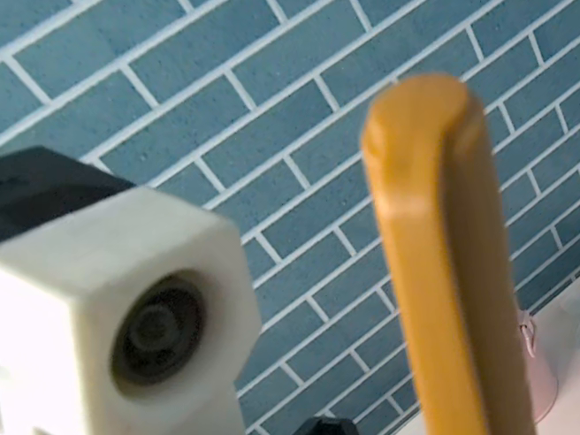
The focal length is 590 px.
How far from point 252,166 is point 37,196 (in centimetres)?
48.8

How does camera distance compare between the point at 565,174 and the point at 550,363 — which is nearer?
the point at 550,363

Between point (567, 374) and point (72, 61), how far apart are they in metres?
0.498

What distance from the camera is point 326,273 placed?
2.126 ft

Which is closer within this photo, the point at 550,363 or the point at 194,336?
the point at 194,336

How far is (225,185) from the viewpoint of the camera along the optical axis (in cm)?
60.6

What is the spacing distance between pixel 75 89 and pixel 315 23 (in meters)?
0.194

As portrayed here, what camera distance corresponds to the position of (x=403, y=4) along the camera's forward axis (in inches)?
23.17

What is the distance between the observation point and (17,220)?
0.377 ft

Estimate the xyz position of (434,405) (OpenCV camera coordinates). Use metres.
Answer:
(0.016, 0.020, 0.065)

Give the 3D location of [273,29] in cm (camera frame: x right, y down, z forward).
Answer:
(-0.6, -14.9, 57.7)

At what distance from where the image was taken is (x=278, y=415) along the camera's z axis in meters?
0.682

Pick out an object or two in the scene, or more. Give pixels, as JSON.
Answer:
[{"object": "cap", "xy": [450, 327]}]

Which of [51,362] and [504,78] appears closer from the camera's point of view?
[51,362]

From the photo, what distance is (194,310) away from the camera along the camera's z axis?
0.111 m

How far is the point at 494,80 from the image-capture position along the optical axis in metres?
0.624

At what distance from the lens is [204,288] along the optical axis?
110 millimetres

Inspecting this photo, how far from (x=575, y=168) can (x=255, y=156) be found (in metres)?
0.365
